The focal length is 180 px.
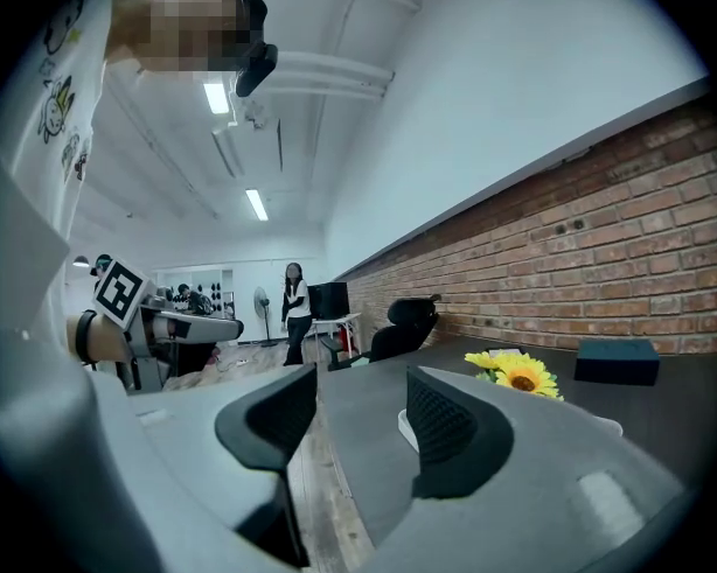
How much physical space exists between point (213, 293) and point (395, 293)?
451.7cm

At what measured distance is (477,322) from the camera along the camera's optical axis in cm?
80.5

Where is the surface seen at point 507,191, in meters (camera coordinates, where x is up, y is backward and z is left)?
(0.402, -0.564, -0.638)

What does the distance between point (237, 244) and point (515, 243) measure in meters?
4.79

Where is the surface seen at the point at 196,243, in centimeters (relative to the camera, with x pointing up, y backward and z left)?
(106.2, -346.1, 407.1)

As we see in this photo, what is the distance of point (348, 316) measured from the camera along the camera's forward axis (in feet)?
7.55

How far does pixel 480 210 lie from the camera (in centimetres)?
71.2

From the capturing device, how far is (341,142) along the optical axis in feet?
6.30

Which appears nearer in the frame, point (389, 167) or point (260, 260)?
point (389, 167)

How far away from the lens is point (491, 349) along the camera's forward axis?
60.7cm

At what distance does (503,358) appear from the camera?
23.7 centimetres

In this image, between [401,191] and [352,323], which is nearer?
[401,191]

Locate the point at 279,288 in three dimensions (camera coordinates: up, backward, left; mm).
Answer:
(-59, -3910, 1832)

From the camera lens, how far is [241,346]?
3710mm

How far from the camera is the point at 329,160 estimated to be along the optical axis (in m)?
2.22

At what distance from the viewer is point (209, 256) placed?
3.56 m

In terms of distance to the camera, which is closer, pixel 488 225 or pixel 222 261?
pixel 488 225

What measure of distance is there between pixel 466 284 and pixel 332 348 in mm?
896

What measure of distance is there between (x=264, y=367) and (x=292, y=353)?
107.5cm

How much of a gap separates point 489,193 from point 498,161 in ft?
0.47

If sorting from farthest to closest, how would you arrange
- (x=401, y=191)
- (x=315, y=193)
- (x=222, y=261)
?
(x=222, y=261)
(x=315, y=193)
(x=401, y=191)

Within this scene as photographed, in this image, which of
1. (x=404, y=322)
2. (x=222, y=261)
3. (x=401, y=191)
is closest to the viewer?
(x=404, y=322)

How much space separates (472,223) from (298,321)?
6.433 feet
